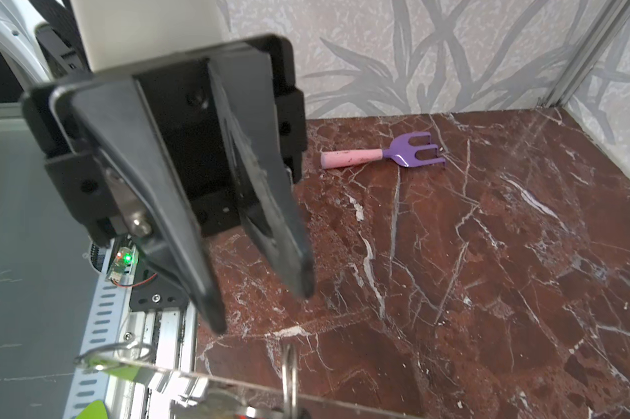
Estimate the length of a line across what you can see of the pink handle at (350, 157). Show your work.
Real size ≈ 10.6 cm
Endpoints: (320, 161), (383, 154)
Size in the image = √((383 − 320)² + (161 − 154)²) = 63 px
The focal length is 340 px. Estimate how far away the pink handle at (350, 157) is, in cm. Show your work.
Distance = focal length × real size / size in the image = 340 × 10.6 / 63 = 57.2 cm
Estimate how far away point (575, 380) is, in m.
0.381
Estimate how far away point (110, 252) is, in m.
0.467
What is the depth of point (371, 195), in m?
0.536
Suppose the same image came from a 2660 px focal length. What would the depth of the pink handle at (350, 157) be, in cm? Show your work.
Distance = focal length × real size / size in the image = 2660 × 10.6 / 63 = 447.6 cm
